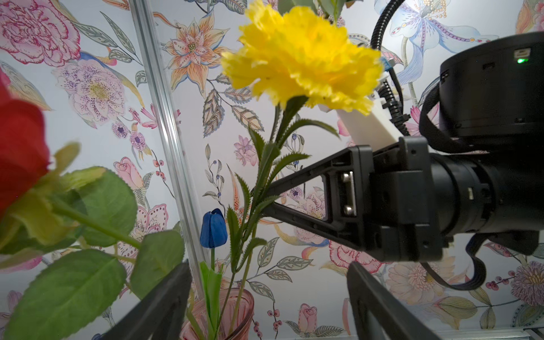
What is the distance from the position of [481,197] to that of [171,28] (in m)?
0.695

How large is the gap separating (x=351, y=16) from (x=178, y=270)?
0.540 meters

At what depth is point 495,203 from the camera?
0.122m

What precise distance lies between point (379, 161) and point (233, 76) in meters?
0.106

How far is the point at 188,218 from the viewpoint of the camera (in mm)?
506

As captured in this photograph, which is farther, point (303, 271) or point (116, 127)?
point (303, 271)

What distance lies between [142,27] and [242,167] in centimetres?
45.8

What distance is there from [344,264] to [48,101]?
2.083 feet

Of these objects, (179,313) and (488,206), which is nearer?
(179,313)

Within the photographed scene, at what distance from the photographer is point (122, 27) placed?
0.487 metres

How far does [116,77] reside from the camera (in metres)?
0.437

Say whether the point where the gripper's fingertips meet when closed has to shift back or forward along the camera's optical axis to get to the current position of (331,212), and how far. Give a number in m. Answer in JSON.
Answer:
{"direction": "forward", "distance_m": 0.057}

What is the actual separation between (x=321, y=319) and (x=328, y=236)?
459mm

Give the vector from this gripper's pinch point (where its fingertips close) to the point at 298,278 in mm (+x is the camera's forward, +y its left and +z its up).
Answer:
(376, -72, -210)

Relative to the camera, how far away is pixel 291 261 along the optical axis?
474 mm

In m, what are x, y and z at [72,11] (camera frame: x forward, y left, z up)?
(0.379, 0.393, 0.289)

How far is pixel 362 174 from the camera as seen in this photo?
12.7cm

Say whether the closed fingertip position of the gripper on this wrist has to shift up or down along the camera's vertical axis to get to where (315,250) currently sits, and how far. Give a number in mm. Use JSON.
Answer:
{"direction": "down", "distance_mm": 141}

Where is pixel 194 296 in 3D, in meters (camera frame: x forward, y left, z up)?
(0.484, 0.191, -0.311)

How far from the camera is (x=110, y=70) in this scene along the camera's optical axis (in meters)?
0.425

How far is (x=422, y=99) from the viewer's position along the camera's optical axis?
1.305 feet

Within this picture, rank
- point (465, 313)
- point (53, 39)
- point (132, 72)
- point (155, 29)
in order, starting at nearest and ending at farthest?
point (53, 39)
point (465, 313)
point (132, 72)
point (155, 29)

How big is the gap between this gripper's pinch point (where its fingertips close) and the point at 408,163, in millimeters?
92

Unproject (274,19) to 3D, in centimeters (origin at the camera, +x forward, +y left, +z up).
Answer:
(8.7, -0.2, 6.2)

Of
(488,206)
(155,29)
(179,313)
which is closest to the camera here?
(179,313)

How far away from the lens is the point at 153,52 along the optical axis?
0.526m

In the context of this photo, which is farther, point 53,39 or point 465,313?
point 465,313
